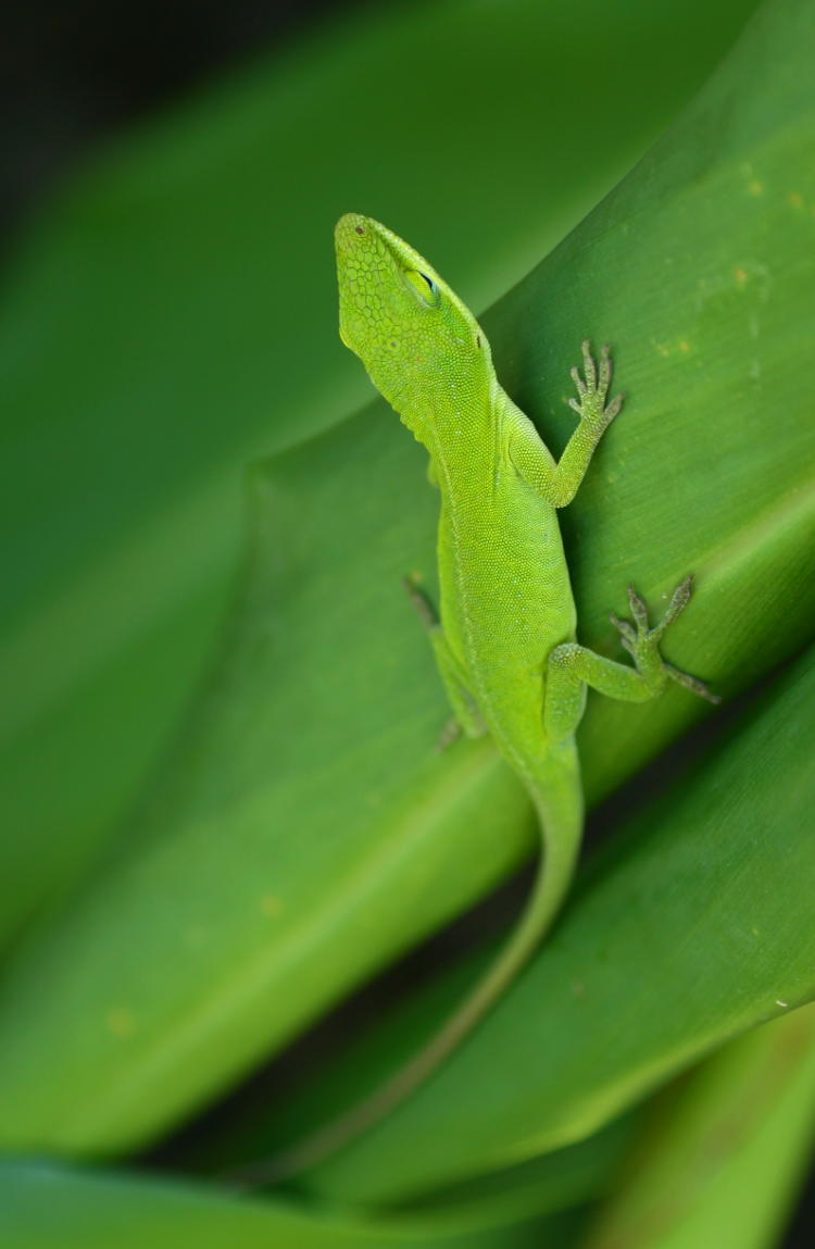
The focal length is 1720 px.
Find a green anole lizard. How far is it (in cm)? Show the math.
Pixel: (487, 588)
Opposite edges: (397, 236), (427, 1075)
Size in pixels = sqrt((427 - 397)^2 + (1075 - 236)^2) = 840 px
Real size: about 8.5 cm
Depth = focal length * real size / size in pixels = 1720 * 8.5 / 840 = 17.4 cm
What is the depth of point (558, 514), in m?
0.169
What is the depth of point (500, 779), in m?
0.179
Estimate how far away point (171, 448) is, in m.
0.246
